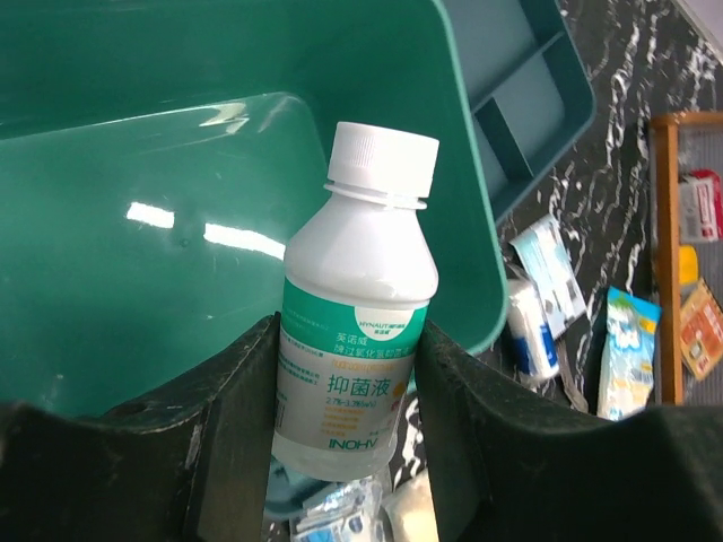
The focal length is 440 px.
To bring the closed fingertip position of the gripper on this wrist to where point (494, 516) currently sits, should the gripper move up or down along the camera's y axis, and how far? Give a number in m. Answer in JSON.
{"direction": "down", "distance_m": 0.018}

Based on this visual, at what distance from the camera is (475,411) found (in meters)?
0.07

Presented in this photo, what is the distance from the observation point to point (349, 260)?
0.11 metres

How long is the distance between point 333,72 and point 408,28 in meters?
0.07

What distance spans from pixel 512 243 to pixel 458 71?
0.22 metres

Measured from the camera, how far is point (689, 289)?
49.0 cm

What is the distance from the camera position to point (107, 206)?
227 mm

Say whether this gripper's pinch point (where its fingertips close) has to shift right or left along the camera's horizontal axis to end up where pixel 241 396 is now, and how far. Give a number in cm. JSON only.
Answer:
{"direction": "left", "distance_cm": 2.2}

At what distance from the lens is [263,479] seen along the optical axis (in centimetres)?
11.5

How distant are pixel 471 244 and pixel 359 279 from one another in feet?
0.38

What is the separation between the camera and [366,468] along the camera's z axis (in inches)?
5.08

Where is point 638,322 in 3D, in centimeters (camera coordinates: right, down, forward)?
(30.3, 5.1, 46.5)

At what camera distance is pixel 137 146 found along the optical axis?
23.2 centimetres

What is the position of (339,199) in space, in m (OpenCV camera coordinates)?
(-0.004, -0.020, 0.119)

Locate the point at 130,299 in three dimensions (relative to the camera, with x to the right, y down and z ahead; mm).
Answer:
(-119, 14, 235)

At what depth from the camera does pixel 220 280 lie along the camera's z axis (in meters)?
0.26

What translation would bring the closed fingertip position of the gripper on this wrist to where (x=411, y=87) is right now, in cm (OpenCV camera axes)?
(3.0, -10.8, 6.1)

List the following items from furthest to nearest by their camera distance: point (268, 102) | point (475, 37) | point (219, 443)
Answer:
point (475, 37) > point (268, 102) > point (219, 443)

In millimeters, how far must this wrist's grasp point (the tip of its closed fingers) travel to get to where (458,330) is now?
74

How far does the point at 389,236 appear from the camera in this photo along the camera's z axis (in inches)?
4.50

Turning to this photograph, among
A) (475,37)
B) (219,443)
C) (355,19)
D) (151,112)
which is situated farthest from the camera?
(475,37)

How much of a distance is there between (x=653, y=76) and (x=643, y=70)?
21mm

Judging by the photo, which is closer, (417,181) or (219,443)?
(219,443)

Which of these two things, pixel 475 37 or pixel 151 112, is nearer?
pixel 151 112

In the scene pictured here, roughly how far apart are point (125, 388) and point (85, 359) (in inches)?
1.02

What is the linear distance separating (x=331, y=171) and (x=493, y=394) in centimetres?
7.0
